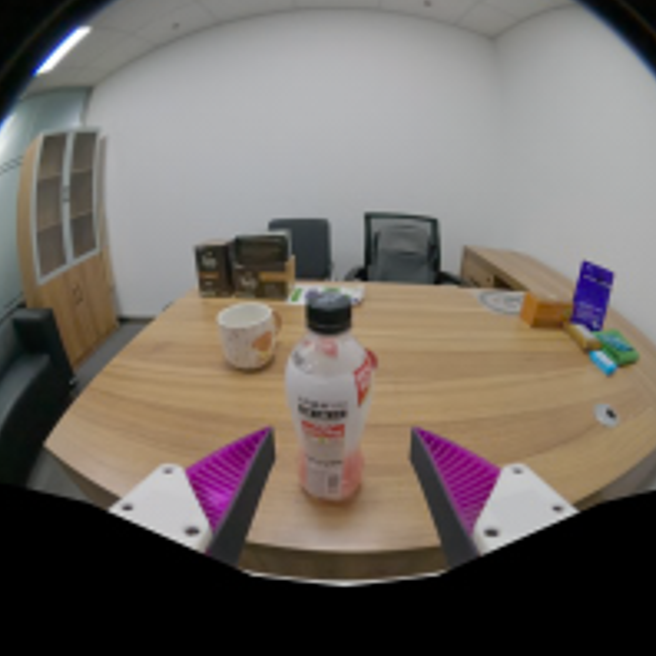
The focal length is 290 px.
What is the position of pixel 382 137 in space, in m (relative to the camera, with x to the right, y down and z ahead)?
(0.338, -1.238, 1.562)

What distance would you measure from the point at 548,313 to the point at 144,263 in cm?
257.3

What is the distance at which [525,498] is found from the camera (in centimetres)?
6.8

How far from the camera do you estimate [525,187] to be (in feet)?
4.557

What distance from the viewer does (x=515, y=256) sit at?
1.373 metres

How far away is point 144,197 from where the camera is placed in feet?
5.752

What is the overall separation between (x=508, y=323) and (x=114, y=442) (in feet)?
2.760

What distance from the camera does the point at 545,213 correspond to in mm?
1237

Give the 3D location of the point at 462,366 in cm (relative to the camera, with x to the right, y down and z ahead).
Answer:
(23.9, 6.9, 47.6)

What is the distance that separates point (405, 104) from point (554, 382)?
1892 millimetres

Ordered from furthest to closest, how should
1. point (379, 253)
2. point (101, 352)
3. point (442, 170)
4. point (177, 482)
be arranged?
point (101, 352), point (442, 170), point (379, 253), point (177, 482)

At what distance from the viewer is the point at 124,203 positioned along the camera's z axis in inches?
69.57

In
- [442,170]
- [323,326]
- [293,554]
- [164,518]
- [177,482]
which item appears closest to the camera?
[164,518]

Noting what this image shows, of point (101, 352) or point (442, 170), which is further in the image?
point (101, 352)

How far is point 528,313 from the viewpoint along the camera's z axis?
2.010 ft

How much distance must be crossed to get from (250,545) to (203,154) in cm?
216.9

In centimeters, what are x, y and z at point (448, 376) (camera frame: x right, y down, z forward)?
(20.2, 8.1, 45.3)

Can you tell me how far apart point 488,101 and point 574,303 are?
1.805 metres

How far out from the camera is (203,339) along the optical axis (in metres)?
0.563

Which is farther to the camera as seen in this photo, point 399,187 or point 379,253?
point 399,187

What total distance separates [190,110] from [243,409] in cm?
219.4

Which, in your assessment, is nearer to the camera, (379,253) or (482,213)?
(379,253)

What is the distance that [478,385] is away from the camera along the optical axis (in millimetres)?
423
